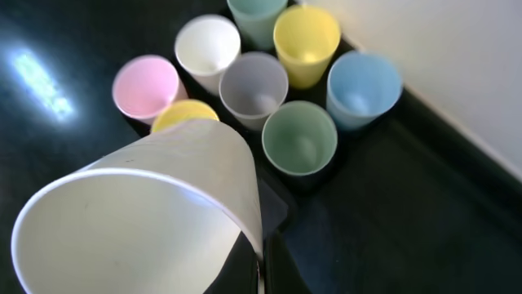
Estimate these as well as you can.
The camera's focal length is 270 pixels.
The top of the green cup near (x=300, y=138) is 0.081 meters above the counter.
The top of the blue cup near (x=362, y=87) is 0.092 meters above the counter.
